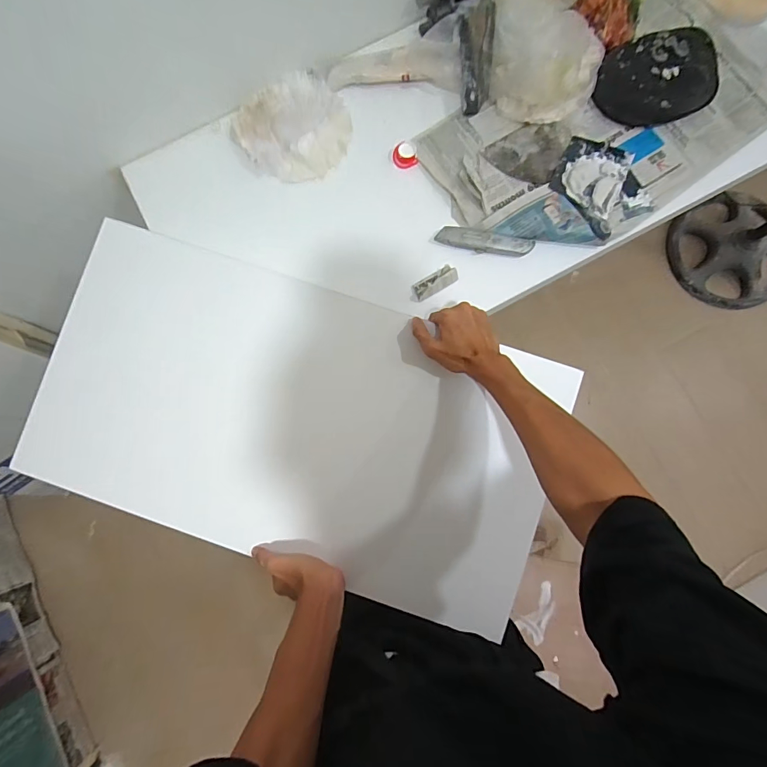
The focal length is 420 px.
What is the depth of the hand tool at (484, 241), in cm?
64.3
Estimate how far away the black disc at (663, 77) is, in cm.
65.9
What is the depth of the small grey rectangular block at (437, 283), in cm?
63.8
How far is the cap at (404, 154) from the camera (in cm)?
67.1
